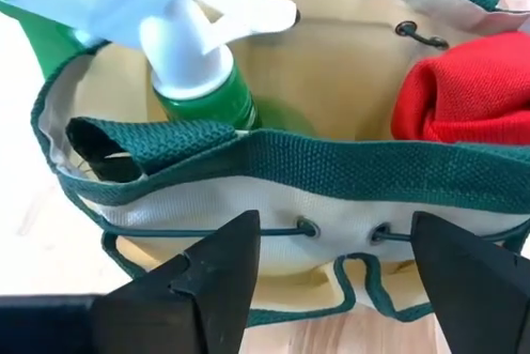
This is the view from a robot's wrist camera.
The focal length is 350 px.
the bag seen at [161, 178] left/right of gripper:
Left.
